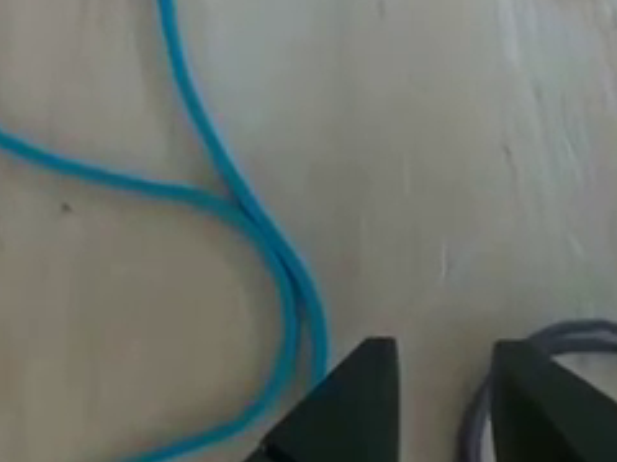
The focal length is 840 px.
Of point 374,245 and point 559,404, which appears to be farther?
point 374,245

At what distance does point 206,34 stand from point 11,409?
0.200ft

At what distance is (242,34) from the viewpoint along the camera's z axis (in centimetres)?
12.4

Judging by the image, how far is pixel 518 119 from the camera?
0.408ft

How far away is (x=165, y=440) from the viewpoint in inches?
4.87

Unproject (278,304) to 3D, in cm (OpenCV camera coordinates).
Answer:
(-0.4, 1.1, 12.4)

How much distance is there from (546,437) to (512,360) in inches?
0.66

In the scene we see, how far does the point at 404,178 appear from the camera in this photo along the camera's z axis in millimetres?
124

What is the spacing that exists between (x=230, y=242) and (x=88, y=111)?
0.028 metres

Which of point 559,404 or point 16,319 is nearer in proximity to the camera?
point 559,404

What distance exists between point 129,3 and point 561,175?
6.9 centimetres

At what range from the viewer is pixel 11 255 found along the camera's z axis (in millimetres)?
124

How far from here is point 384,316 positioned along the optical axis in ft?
0.407

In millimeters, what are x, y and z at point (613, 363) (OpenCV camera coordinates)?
(47, 20, 124)

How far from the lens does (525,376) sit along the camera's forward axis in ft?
0.303

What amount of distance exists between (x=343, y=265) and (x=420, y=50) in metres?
0.034

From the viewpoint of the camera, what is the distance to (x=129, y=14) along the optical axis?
124mm

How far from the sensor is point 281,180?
12.4 centimetres

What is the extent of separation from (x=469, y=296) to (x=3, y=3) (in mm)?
80

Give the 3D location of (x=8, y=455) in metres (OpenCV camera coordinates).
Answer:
(-0.043, 0.032, 0.124)
